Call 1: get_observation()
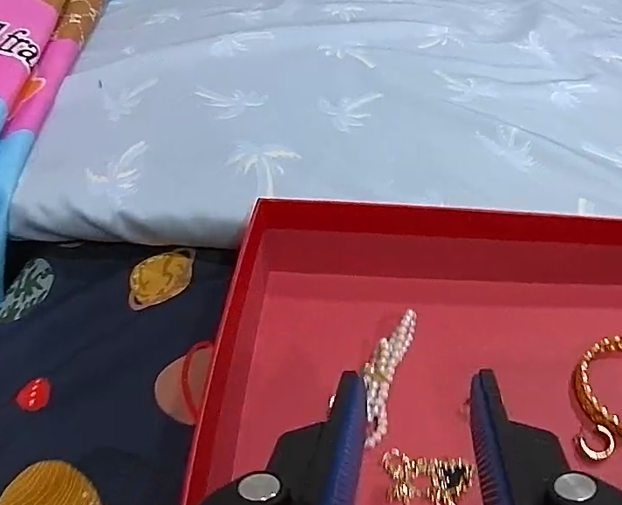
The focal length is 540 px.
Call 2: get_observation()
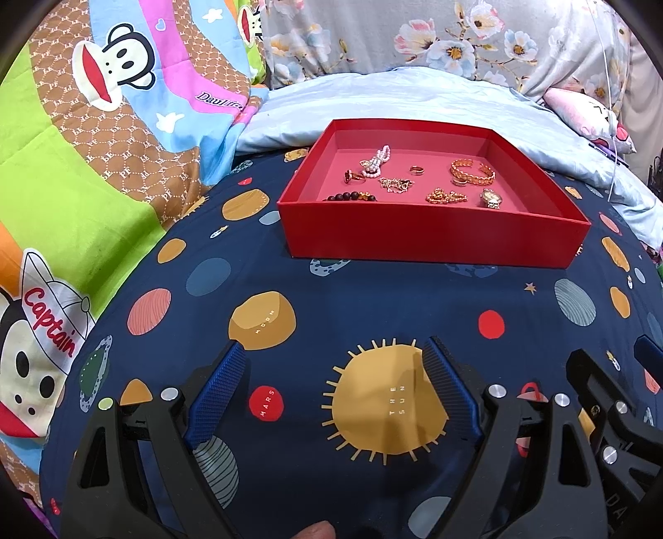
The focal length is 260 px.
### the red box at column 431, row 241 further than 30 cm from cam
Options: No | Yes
No

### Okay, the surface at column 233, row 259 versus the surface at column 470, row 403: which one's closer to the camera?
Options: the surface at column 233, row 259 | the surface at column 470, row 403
the surface at column 470, row 403

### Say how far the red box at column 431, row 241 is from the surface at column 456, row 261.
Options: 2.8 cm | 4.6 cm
2.8 cm

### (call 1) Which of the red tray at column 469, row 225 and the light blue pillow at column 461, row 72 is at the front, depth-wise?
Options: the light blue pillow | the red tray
the red tray

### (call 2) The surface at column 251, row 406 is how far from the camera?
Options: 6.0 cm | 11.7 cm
11.7 cm

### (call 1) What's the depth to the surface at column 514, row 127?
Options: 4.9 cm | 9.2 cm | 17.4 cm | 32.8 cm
32.8 cm

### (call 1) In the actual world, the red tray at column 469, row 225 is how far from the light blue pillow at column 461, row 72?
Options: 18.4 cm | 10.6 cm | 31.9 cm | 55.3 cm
18.4 cm

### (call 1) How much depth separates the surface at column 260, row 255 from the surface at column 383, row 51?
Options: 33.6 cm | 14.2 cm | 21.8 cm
14.2 cm

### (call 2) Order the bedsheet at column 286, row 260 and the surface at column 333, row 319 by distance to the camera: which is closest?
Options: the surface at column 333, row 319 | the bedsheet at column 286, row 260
the surface at column 333, row 319

